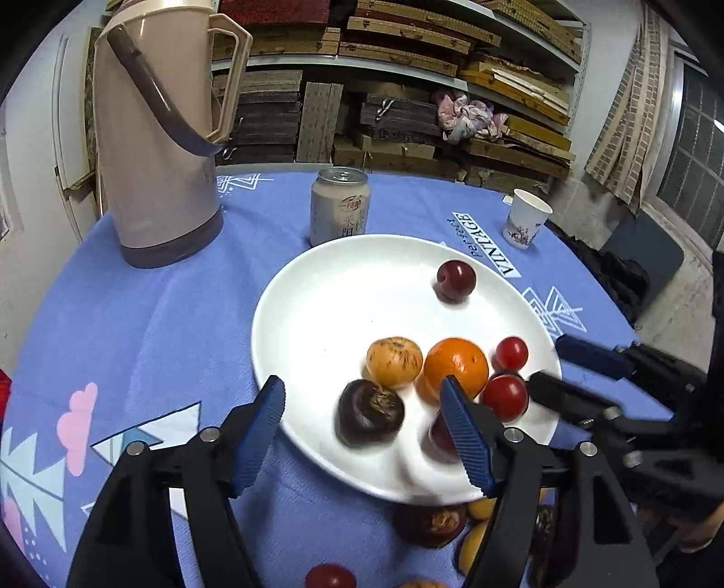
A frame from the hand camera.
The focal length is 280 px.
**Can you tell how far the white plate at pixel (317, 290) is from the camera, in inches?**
Approximately 9.7 in.

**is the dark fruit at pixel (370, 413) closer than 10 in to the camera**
Yes.

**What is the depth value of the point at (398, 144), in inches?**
Approximately 44.0 in.

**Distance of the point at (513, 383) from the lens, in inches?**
Approximately 5.9 in.

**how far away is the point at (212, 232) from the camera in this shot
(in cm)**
Approximately 30.8 cm.

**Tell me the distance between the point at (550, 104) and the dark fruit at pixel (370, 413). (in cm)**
Approximately 167.1 cm.

